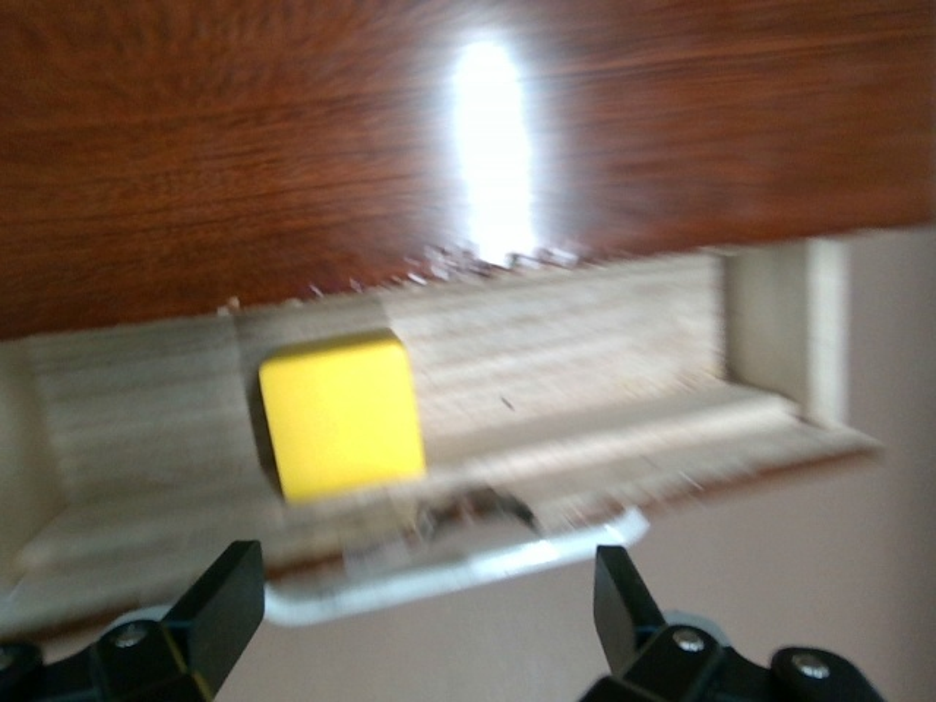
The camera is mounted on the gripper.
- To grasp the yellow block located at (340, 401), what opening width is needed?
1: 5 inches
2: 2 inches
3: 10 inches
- 2: 2 inches
